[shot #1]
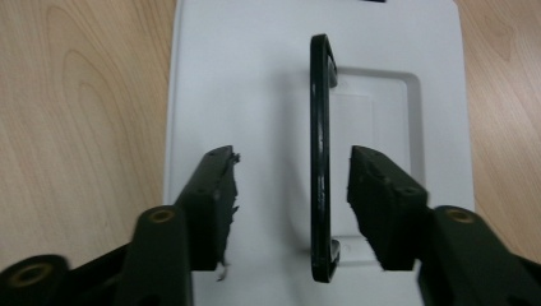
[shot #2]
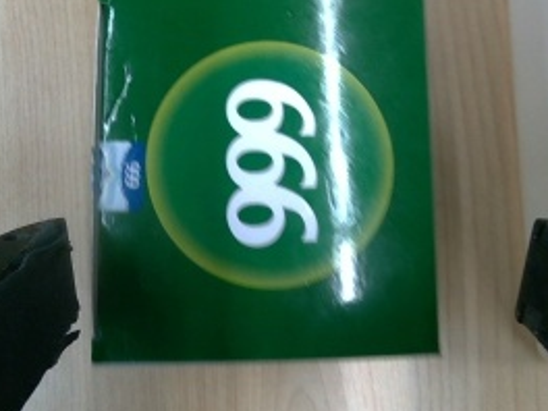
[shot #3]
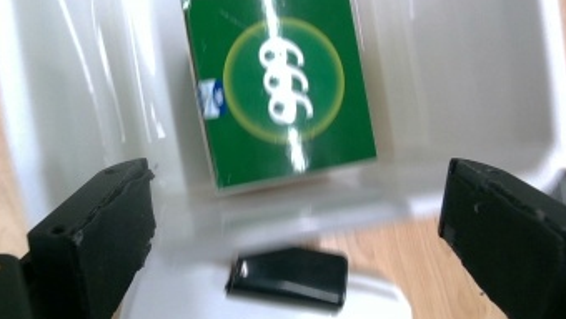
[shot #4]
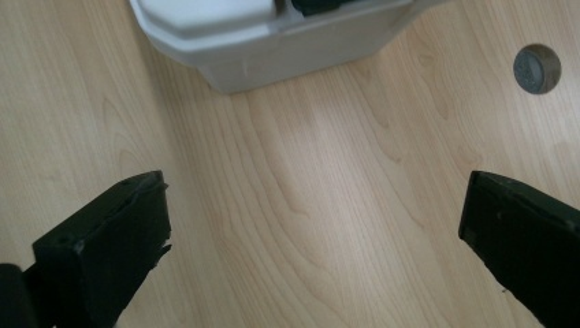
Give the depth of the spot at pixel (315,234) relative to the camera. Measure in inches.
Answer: 10.4 inches
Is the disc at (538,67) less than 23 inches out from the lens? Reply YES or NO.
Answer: YES
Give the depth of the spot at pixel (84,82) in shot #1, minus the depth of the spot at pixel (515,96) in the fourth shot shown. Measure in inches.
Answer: -4.6 inches
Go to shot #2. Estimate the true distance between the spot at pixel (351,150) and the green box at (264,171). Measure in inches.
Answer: 0.8 inches
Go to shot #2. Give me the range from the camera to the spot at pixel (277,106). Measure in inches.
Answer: 3.9 inches
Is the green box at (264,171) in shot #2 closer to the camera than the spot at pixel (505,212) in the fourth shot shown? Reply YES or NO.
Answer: NO
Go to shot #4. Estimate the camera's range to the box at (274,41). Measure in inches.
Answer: 5.4 inches
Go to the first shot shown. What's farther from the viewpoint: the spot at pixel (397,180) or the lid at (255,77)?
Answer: The lid at (255,77)
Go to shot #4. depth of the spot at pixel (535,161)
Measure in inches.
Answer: 11.1 inches
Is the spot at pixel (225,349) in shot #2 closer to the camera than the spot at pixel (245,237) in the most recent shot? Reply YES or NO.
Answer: YES
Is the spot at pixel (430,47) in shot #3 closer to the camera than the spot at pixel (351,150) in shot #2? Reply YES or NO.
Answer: NO
